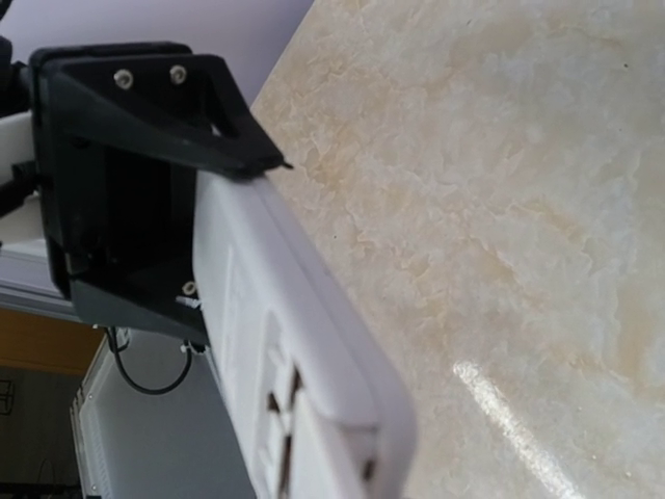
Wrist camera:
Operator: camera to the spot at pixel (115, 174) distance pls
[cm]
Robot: About 18.7 cm.
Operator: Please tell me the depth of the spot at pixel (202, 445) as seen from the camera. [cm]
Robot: About 58.4 cm.
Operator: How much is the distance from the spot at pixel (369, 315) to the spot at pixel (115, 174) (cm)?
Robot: About 29.2 cm.
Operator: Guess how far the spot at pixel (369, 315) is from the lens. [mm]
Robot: About 443 mm.
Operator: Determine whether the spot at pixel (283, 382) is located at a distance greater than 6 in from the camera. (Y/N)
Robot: N.
